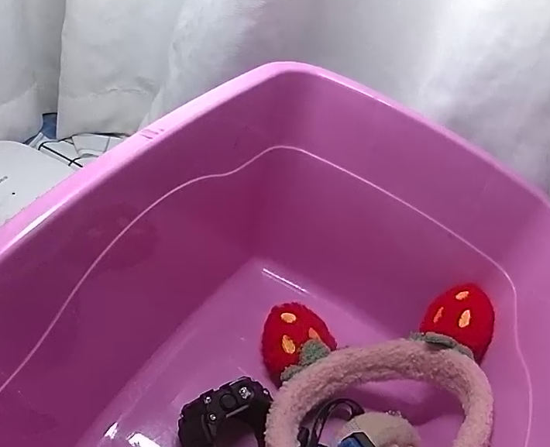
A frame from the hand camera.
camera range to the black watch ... 0.266 m.
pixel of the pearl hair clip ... Pearl hair clip not found.
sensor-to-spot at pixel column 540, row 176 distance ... 0.308 m.
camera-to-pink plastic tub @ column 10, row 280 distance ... 0.158 m.
